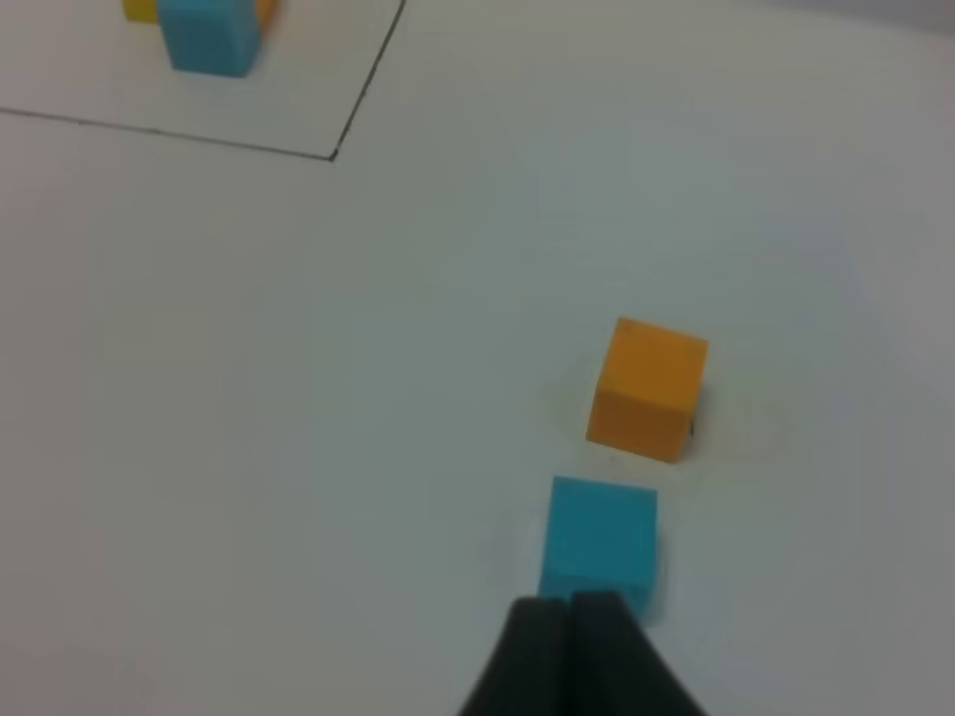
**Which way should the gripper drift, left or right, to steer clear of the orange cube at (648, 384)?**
Left

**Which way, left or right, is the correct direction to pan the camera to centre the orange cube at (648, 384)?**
Right

